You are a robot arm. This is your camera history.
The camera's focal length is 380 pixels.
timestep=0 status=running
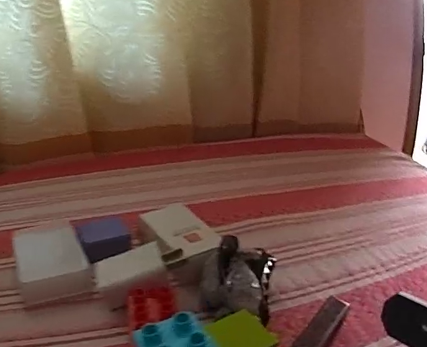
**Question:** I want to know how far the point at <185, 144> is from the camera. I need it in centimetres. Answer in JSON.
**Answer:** {"answer_cm": 56.5}

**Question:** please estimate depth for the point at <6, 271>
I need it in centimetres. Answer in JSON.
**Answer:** {"answer_cm": 26.4}

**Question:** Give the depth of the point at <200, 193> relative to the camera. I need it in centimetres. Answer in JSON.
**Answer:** {"answer_cm": 41.8}

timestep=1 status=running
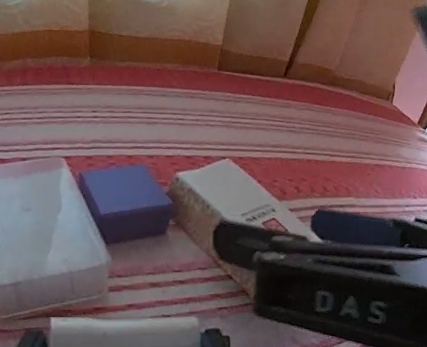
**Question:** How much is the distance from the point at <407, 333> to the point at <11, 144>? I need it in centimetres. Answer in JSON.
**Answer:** {"answer_cm": 23.8}

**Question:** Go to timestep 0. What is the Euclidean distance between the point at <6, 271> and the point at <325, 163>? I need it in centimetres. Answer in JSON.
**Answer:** {"answer_cm": 43.4}

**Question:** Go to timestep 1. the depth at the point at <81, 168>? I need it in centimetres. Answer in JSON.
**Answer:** {"answer_cm": 22.1}

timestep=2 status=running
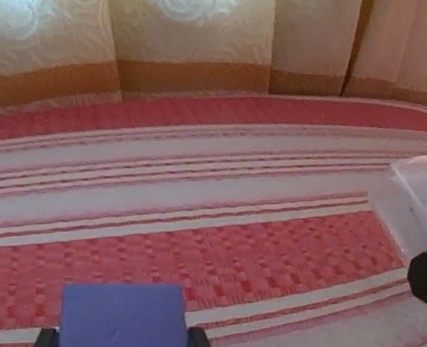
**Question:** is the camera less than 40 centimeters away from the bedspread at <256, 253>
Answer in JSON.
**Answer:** {"answer": true}

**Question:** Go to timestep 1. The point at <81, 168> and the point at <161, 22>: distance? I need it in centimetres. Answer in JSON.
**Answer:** {"answer_cm": 22.0}

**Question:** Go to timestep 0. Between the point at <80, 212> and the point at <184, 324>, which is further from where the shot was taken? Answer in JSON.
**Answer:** {"answer": "point at <80, 212>"}

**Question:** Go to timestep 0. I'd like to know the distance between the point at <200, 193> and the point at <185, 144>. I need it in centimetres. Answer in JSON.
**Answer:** {"answer_cm": 16.3}

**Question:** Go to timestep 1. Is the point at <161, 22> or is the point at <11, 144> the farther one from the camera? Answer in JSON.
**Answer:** {"answer": "point at <161, 22>"}

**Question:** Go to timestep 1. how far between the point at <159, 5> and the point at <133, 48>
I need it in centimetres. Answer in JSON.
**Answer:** {"answer_cm": 5.5}

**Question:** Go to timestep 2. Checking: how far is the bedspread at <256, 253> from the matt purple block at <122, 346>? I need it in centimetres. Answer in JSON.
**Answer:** {"answer_cm": 11.1}

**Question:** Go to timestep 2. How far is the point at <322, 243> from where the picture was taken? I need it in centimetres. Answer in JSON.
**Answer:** {"answer_cm": 21.0}

